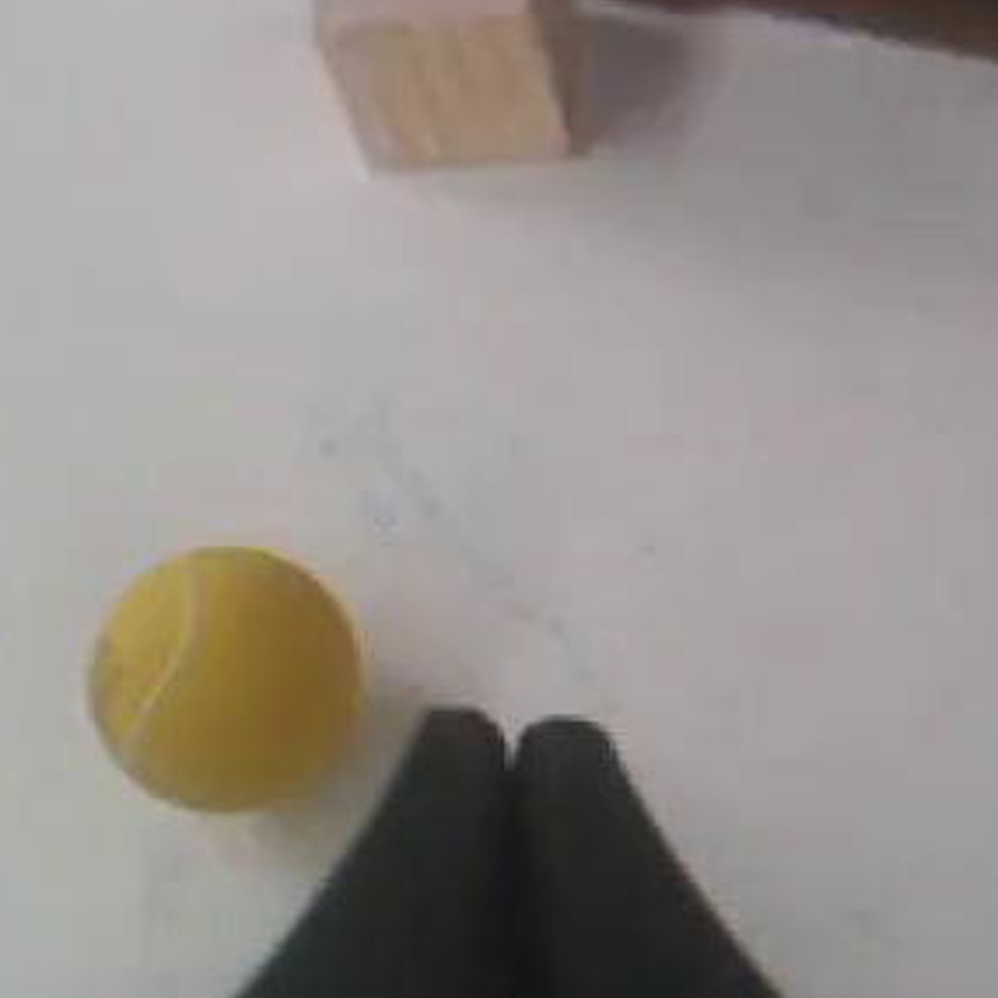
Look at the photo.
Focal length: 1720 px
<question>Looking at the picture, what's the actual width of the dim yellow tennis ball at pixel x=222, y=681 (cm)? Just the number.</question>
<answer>5.7</answer>
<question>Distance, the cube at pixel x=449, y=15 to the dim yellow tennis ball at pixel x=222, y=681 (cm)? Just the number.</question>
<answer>18.4</answer>
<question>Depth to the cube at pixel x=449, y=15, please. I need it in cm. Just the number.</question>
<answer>44.3</answer>
